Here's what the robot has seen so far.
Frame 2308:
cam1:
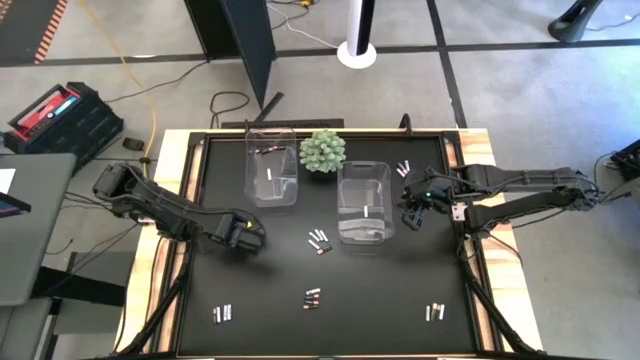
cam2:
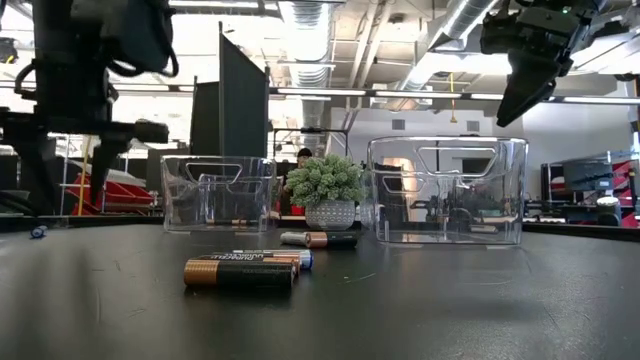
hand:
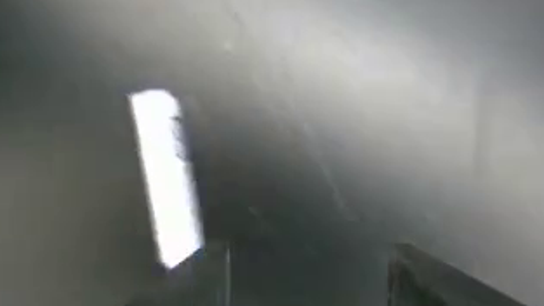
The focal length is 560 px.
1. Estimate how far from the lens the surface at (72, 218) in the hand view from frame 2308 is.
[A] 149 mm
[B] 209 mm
[A]
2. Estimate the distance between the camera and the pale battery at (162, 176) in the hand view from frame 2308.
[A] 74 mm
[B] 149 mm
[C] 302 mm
[B]
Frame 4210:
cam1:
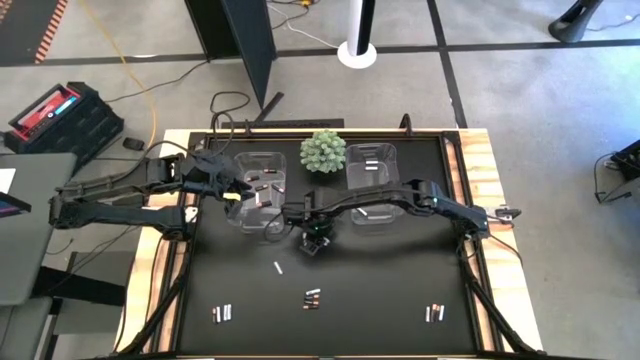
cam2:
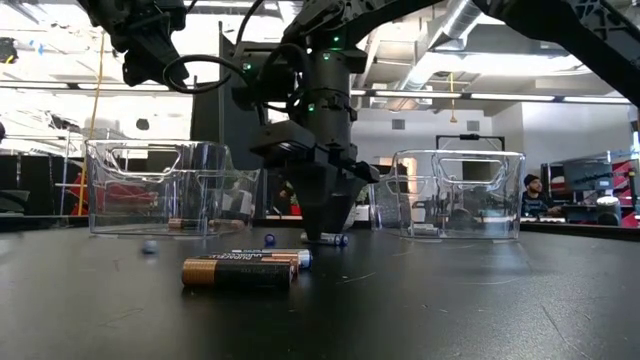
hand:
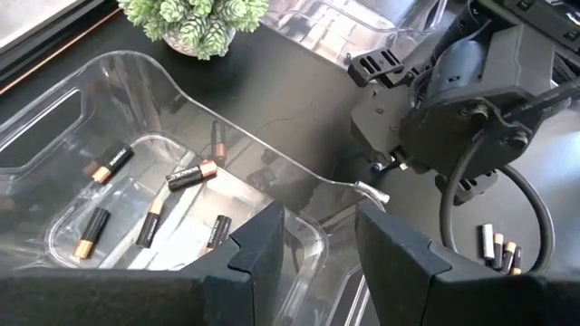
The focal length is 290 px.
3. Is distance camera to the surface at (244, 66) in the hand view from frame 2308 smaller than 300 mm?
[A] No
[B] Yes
[B]
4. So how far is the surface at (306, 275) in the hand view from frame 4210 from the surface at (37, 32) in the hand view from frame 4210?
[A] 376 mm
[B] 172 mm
[A]
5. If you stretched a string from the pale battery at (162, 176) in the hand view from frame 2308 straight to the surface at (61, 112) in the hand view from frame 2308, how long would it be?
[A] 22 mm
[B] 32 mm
[B]
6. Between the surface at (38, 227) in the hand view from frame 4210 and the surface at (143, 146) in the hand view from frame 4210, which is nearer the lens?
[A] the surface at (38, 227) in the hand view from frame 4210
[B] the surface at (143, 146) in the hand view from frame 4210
[A]
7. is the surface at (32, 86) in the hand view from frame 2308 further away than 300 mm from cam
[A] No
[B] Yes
[A]
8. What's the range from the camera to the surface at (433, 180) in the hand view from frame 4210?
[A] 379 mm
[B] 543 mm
[A]
